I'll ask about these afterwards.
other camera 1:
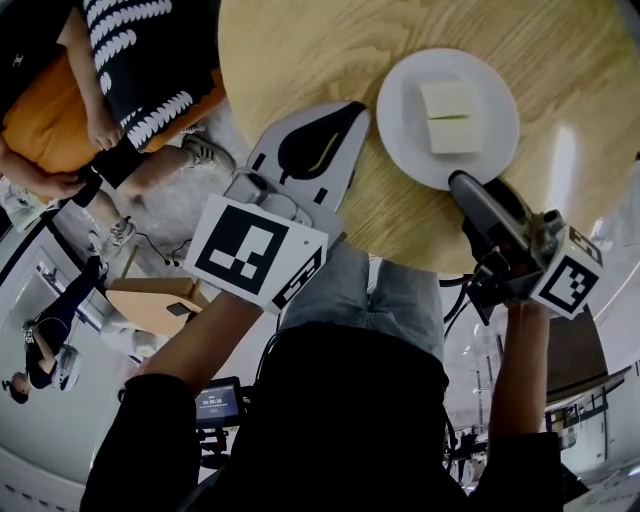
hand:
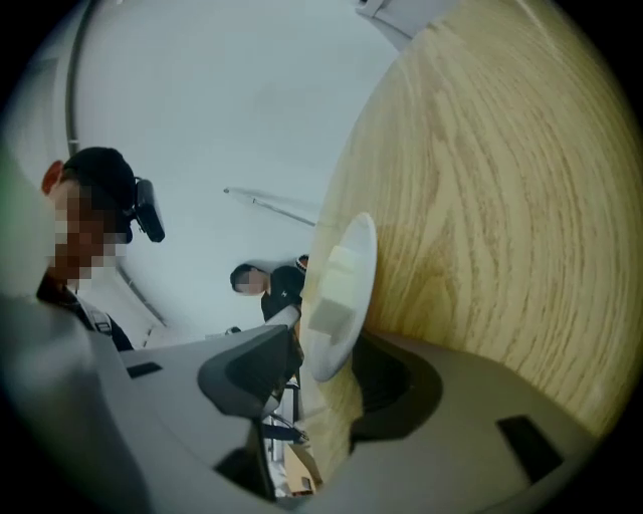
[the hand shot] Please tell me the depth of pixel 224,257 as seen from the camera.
103.1cm
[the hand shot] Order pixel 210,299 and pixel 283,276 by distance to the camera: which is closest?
pixel 283,276
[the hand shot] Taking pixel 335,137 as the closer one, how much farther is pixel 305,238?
36.9cm
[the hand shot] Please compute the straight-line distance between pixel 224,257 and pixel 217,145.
76.1cm
